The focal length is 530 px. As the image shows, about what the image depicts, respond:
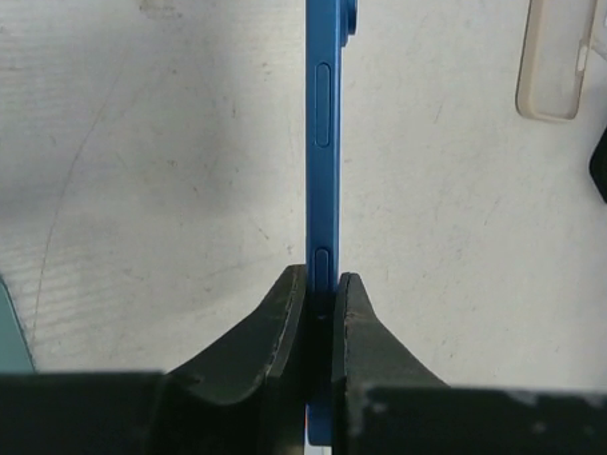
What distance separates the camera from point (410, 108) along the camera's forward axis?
0.315 m

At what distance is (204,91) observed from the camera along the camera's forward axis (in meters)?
0.240

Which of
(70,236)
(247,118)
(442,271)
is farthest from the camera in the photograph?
(442,271)

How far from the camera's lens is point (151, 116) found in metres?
0.229

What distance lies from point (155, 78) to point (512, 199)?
287mm

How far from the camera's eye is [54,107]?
0.207 m

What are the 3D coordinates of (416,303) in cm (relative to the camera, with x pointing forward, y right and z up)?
(35.7, 7.8, -5.2)

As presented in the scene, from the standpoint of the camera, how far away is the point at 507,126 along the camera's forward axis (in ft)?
1.232

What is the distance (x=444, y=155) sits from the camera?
0.342m

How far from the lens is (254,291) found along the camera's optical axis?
0.278 m

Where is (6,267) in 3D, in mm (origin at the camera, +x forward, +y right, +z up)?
(210, -114, -15)

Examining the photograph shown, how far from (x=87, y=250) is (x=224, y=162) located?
72 millimetres

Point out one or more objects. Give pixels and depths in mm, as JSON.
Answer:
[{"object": "blue phone", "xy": [324, 95], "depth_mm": 108}]

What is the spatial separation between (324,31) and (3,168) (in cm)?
15.3

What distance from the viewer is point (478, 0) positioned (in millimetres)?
330

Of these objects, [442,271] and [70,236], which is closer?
[70,236]

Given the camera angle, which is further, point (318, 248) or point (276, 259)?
point (276, 259)

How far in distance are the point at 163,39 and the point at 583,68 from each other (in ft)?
1.171
